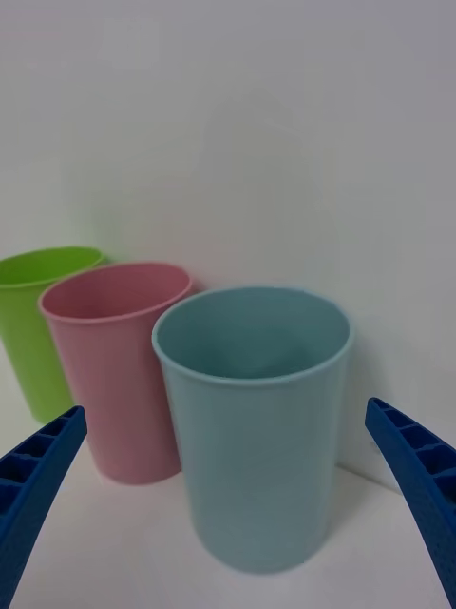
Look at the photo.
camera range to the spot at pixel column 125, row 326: 34.0 centimeters.
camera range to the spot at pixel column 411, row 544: 35.2 centimeters.
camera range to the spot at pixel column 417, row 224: 30.1 centimeters.
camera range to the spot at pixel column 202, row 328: 38.0 centimeters.
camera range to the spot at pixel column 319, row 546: 35.5 centimeters.
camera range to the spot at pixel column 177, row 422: 30.8 centimeters.
